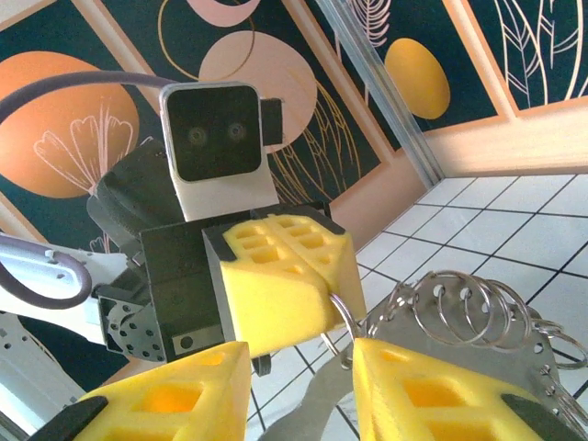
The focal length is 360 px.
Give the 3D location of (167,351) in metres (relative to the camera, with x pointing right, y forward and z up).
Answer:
(-0.059, 0.169, -0.060)

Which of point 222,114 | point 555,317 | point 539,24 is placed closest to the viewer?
point 222,114

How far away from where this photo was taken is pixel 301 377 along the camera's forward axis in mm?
551

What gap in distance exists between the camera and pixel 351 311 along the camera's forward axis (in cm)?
11.4

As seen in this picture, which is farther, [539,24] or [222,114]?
[539,24]

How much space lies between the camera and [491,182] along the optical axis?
2.275ft

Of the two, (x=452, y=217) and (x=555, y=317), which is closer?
(x=555, y=317)

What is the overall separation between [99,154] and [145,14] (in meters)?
0.283

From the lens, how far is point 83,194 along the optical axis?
2.253 ft

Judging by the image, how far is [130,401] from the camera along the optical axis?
0.063 m

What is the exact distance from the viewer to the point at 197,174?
0.168 m

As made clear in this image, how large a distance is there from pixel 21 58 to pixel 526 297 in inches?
34.24

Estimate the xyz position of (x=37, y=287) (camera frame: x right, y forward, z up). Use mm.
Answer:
(-205, 287, -50)

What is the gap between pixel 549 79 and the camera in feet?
1.721

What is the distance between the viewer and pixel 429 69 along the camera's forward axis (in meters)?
0.701

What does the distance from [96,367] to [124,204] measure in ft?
2.107

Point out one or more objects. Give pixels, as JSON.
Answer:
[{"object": "keyring", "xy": [464, 308]}]
